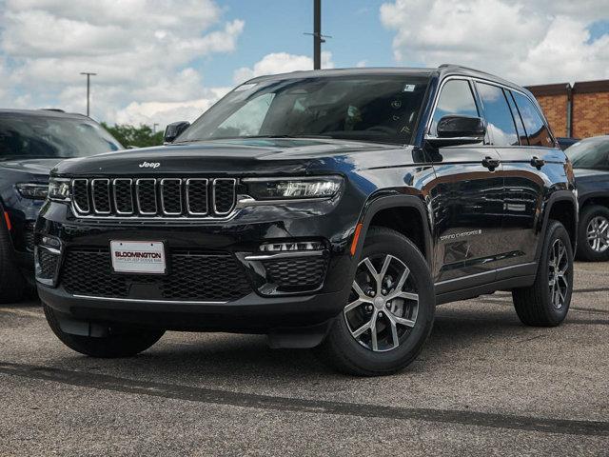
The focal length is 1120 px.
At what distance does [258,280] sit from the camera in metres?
5.56

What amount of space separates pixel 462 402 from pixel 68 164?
8.36 feet

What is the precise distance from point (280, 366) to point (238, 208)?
1269mm

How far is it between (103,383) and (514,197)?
3.24m

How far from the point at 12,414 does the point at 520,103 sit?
4.94m

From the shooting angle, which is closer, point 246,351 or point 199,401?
point 199,401

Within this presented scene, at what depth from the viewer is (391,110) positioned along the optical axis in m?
6.86

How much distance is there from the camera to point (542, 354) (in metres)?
7.07

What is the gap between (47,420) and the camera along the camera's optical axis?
16.5 feet

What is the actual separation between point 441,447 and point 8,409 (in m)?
2.06

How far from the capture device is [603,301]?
32.9 ft

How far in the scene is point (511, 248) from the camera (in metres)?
7.75

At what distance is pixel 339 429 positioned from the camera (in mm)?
4816

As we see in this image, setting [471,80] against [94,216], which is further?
[471,80]

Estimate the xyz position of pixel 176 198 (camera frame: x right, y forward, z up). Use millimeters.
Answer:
(-649, 5695, 152)

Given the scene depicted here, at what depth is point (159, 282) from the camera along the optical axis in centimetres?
573

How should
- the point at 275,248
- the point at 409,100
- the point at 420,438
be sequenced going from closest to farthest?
the point at 420,438 < the point at 275,248 < the point at 409,100

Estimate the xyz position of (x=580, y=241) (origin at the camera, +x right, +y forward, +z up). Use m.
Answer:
(3.69, 14.99, -0.17)

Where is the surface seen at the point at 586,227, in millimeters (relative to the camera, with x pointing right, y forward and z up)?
(3771, 15008, 19)

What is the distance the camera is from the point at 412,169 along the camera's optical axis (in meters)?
6.41

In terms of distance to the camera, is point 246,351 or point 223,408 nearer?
point 223,408

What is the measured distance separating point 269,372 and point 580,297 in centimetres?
496

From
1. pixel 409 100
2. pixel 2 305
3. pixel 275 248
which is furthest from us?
pixel 2 305
